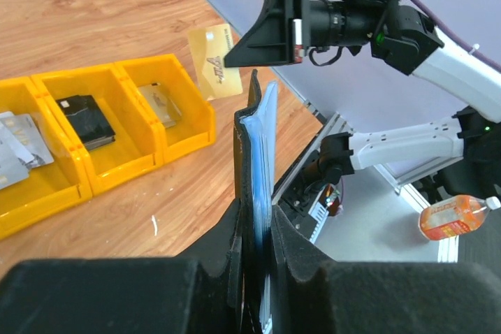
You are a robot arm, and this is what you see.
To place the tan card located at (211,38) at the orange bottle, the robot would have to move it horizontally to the right in the image.
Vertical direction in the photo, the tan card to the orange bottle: down.
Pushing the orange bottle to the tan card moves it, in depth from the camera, closer
